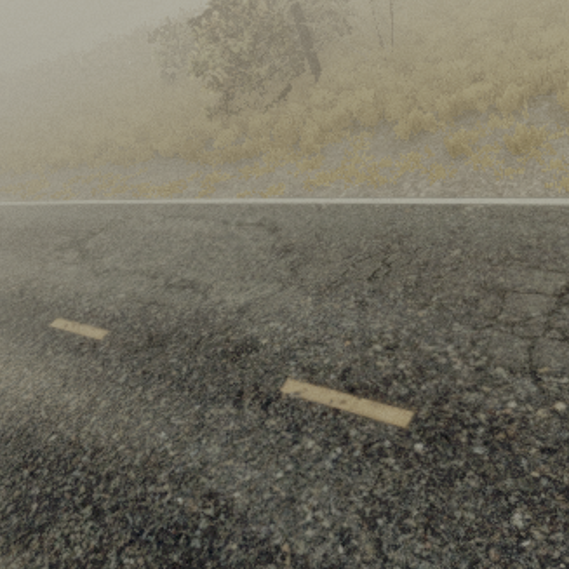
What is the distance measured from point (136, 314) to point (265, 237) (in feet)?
7.44

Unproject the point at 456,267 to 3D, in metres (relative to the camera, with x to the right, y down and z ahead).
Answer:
(2.04, -0.23, 6.46)

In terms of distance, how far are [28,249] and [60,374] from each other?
5.62 metres

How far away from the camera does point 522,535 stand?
3.97 meters

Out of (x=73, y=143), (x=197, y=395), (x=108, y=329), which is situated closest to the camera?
(x=197, y=395)

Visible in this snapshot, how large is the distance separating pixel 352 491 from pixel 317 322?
227 centimetres

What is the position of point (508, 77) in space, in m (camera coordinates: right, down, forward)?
(4.02, -3.73, 9.49)

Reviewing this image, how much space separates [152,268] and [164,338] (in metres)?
2.14

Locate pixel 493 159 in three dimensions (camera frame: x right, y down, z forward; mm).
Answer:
(3254, -1969, 8360)

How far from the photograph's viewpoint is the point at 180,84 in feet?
65.9

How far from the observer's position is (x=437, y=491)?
4.47 m

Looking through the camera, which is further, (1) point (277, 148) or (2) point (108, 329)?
(1) point (277, 148)

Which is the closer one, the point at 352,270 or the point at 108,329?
the point at 352,270

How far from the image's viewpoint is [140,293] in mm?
8946

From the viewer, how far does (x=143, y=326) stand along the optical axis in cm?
812

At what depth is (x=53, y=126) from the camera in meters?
24.2

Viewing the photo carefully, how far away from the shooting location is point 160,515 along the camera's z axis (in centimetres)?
544

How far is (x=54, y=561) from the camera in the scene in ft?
18.4

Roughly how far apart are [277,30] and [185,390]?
430 inches

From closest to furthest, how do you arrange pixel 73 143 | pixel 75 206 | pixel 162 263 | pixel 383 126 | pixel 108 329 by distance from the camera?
1. pixel 108 329
2. pixel 162 263
3. pixel 383 126
4. pixel 75 206
5. pixel 73 143

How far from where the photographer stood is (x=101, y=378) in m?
7.53

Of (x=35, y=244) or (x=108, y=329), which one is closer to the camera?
(x=108, y=329)

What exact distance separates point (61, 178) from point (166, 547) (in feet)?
48.1
